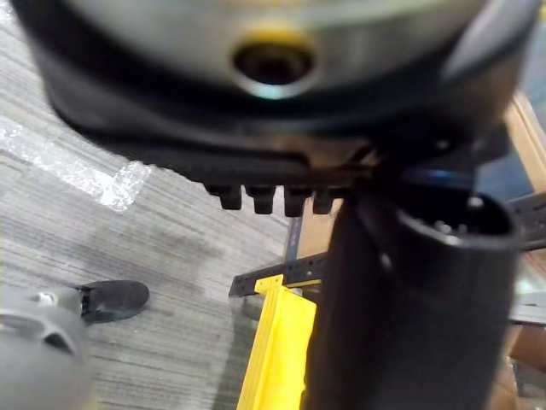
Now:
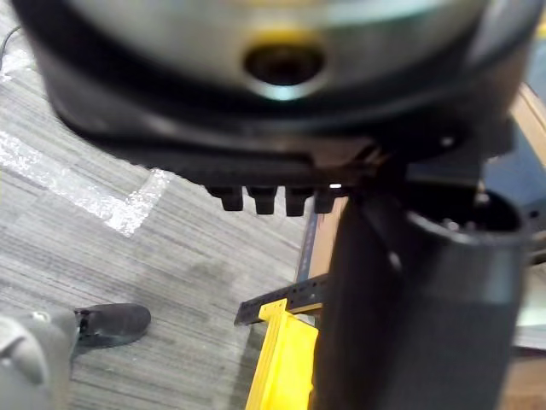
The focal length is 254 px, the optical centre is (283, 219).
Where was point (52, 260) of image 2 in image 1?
[45, 238]
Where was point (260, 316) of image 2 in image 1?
[256, 289]
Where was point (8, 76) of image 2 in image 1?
out of view
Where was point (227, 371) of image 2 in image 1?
[223, 338]
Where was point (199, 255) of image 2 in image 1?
[192, 232]
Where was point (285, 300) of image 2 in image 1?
[281, 275]
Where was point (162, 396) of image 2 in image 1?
[164, 363]
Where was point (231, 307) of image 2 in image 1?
[225, 281]
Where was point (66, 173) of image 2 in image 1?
[50, 147]
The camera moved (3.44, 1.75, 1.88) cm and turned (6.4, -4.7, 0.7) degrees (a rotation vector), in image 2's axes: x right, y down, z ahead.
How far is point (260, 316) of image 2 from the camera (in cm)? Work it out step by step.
Same point in image 1: (256, 289)
Lens distortion: small
Corrected for the turn = (256, 289) rotated by (-6.4, 4.7, -0.7) degrees = (277, 320)
Parallax in x = 277 - 260 = 17 px
Pixels from centre = 277 - 283 = -6 px
Depth = (focal length · move right - pixels from centre · move ahead) / parallax = (254 · 3.44 - (-6) · 1.88) / 17 = (873.76 - (-11.28)) / 17 = 885.04 / 17 = 52.1 cm
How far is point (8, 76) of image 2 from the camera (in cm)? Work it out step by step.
Same point in image 1: out of view, so can't triangulate
Depth ≈ 53.2 cm
